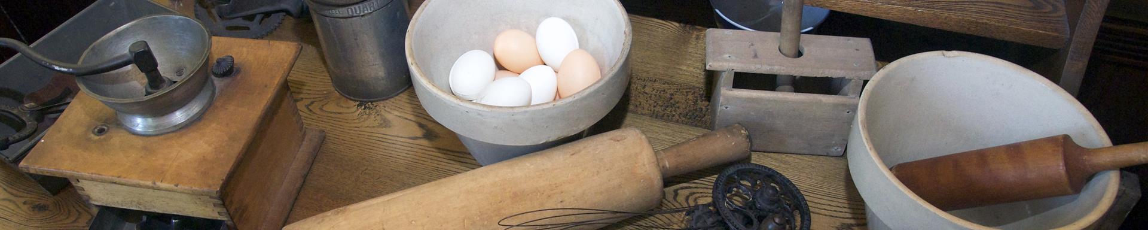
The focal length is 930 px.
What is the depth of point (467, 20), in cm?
85.0
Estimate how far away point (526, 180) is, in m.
0.734
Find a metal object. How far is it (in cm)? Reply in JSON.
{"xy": [171, 64], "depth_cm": 78.4}
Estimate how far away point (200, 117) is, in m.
0.761
